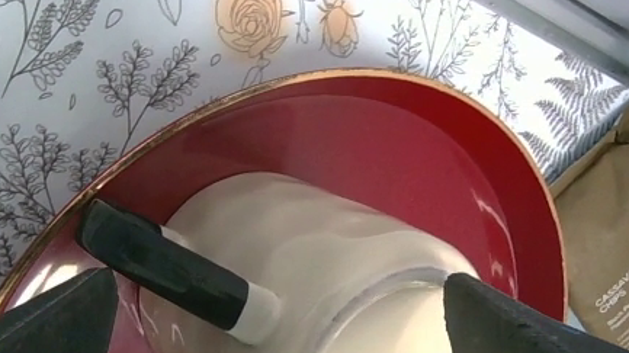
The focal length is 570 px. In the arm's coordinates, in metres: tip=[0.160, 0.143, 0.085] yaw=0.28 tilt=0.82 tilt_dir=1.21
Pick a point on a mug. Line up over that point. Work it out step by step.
Mug: at (292, 299)
Where the gripper would land: (278, 286)
Gap right in the picture ≈ -0.001 m
Gap up in the picture ≈ -0.001 m
Picture right, in the arm's axes = (cos(yaw), sin(yaw)) = (cos(0.28), sin(0.28)) = (0.961, 0.276)
Picture up, in the arm's axes = (-sin(yaw), cos(yaw)) = (-0.276, 0.961)
Move = gap right × picture right + gap up × picture up = -0.001 × (0.961, 0.276) + (-0.001) × (-0.276, 0.961) = (-0.001, -0.001) m
Goal = tip + move = (0.160, 0.143) + (-0.001, -0.001) = (0.159, 0.142) m
Length of the move = √((-0.001)² + (-0.001)²) = 0.001 m
Lined up to begin with (within 0.02 m)? 0.001 < 0.02, so yes
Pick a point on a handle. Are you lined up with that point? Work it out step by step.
Handle: at (128, 241)
Where the gripper would land: (278, 286)
Gap right in the picture ≈ -0.033 m
Gap up in the picture ≈ 0.012 m
Picture right, in the arm's axes = (cos(yaw), sin(yaw)) = (cos(0.28), sin(0.28)) = (0.961, 0.276)
Picture up, in the arm's axes = (-sin(yaw), cos(yaw)) = (-0.276, 0.961)
Move = gap right × picture right + gap up × picture up = -0.033 × (0.961, 0.276) + 0.012 × (-0.276, 0.961) = (-0.035, 0.002) m
Goal = tip + move = (0.160, 0.143) + (-0.035, 0.002) = (0.125, 0.145) m
Length of the move = √((-0.035)² + 0.002²) = 0.035 m
Lined up (within 0.02 m)? 0.035 ≥ 0.02, so no
